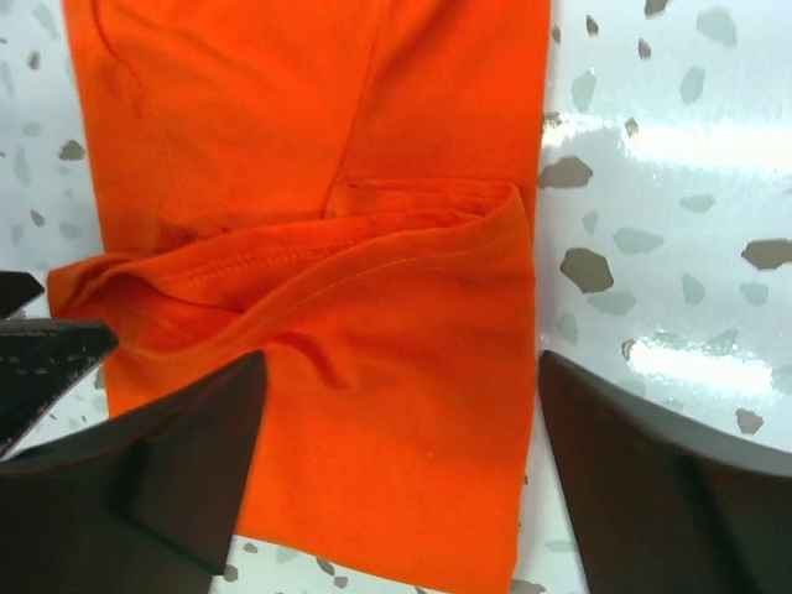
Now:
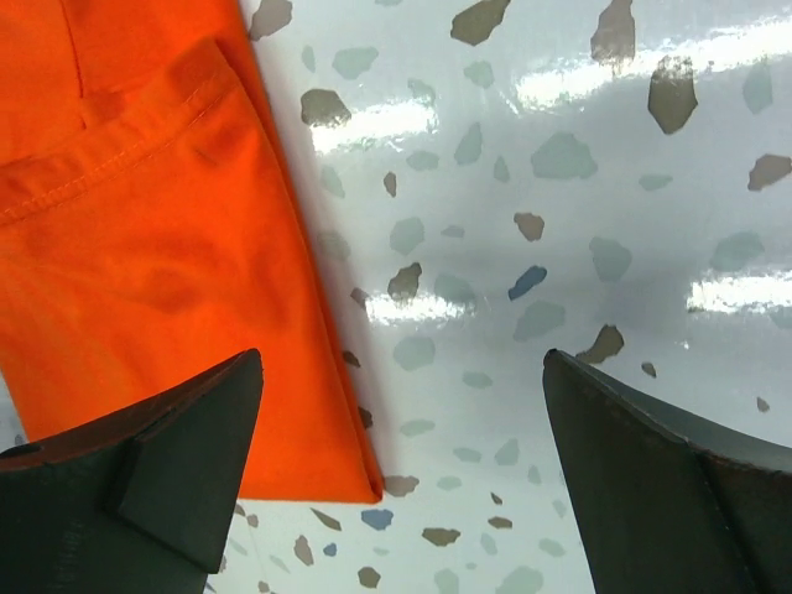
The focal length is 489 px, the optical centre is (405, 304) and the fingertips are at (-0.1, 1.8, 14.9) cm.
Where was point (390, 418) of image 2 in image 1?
[538, 532]
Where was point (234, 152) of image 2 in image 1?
[498, 289]
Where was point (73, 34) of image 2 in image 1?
[356, 125]
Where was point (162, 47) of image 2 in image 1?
[442, 163]
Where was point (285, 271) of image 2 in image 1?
[506, 405]
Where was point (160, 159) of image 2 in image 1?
[418, 275]
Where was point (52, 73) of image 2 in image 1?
[311, 147]
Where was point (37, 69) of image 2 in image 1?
[294, 140]
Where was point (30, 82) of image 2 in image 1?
[279, 147]
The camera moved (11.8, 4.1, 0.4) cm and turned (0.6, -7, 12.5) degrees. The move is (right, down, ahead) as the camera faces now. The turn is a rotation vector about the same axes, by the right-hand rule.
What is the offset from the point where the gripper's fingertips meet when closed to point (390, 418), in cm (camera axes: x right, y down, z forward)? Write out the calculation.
Match in image 1: (538, 532)
Lens distortion: small
Corrected for the turn = (538, 532) rotated by (-0.6, 7, -12.5) degrees = (655, 507)
Parallax in x = 655 − 390 = 265 px
Pixels from centre = 655 − 405 = 250 px
Depth = (focal length × move right − pixels from centre × move ahead) ÷ parallax = (489 × 11.8 − 250 × 0.4) ÷ 265 = (5770.2 − 100) ÷ 265 = 5670.2 ÷ 265 = 21.4 cm
Right of the camera = (x − centre x) × depth ÷ focal length = (390 − 405) × 21.4 ÷ 489 = -0.7 cm
Down from the camera = (y − centre y) × depth ÷ focal length = (418 − 304) × 21.4 ÷ 489 = 5.0 cm
Offset = (right, down, depth) − fingertips = (-0.7, 5.0, 21.4) − (-0.1, 1.8, 14.9) = (-0.6, 3.2, 6.5) cm
Between the fingers? no
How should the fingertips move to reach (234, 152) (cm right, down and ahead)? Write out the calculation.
Match in image 1: (498, 289)
Lens distortion: small
Corrected for the turn = (498, 289) rotated by (-0.6, 7, -12.5) degrees = (556, 267)
Parallax in x = 556 − 234 = 322 px
Pixels from centre = 556 − 405 = 151 px
Depth = (focal length × move right − pixels from centre × move ahead) ÷ parallax = (489 × 11.8 − 151 × 0.4) ÷ 322 = (5770.2 − 60.4) ÷ 322 = 5709.8 ÷ 322 = 17.7 cm
Right of the camera = (x − centre x) × depth ÷ focal length = (234 − 405) × 17.7 ÷ 489 = -6.2 cm
Down from the camera = (y − centre y) × depth ÷ focal length = (152 − 304) × 17.7 ÷ 489 = -5.5 cm
Offset = (right, down, depth) − fingertips = (-6.2, -5.5, 17.7) − (-0.1, 1.8, 14.9) = (-6.1, -7.3, 2.8) cm
Between the fingers? no
